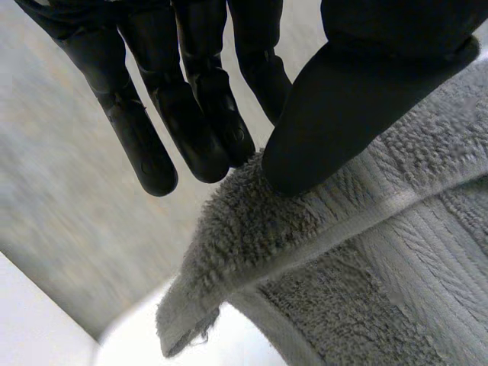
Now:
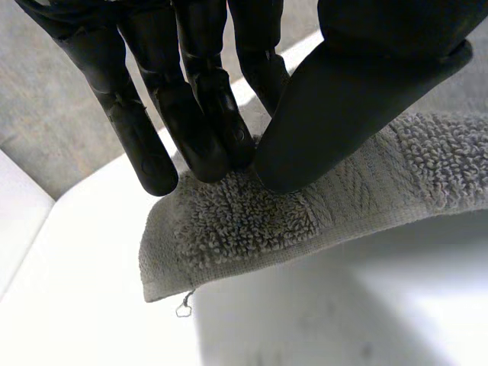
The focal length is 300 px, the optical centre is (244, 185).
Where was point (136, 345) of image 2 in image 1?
out of view
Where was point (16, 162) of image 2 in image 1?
[59, 302]
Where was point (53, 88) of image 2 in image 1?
[100, 230]
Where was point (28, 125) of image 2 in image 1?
[74, 266]
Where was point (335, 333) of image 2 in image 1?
out of view
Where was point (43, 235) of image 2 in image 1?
out of view
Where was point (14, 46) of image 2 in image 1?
[69, 197]
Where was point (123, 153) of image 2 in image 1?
[162, 282]
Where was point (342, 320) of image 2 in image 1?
out of view
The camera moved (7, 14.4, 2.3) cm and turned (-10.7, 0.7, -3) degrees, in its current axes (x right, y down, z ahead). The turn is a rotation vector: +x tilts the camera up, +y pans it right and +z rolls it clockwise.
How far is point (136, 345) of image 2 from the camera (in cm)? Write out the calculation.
Same point in image 1: out of view, so can't triangulate
Estimated depth ≈ 19.1 cm
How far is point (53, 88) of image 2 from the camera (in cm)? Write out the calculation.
Same point in image 1: (100, 230)
Lens distortion: small
Corrected for the turn = (100, 230) rotated by (10.7, -0.7, 3) degrees = (96, 166)
Disparity in y = 166 - 88 = 78 px
Pixels from centre = 166 - 185 = -19 px
Depth = (focal length × move down - pixels from centre × move ahead) / disparity = (300 × 14.4 - (-19) × 2.3) / 78 = (4320 - (-43.7)) / 78 = 4363.7 / 78 = 55.9 cm
